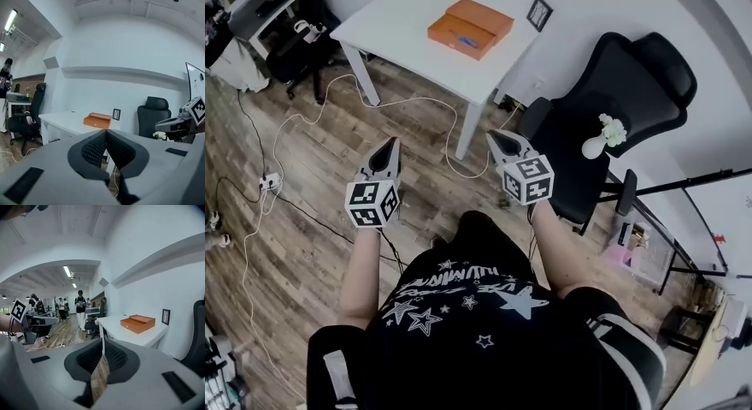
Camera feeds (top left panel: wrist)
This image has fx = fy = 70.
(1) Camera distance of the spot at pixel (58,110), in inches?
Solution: 49.2 inches from the camera.
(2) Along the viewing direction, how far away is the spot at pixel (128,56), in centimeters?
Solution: Approximately 84.0 centimeters.
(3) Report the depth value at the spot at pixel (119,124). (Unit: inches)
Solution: It's roughly 30.9 inches from the lens.
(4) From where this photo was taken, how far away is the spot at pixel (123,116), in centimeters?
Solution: That's 102.4 centimeters.
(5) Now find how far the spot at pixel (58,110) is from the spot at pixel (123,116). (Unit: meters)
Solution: My estimate is 1.242 meters.
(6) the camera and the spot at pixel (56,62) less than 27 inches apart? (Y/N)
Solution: N.
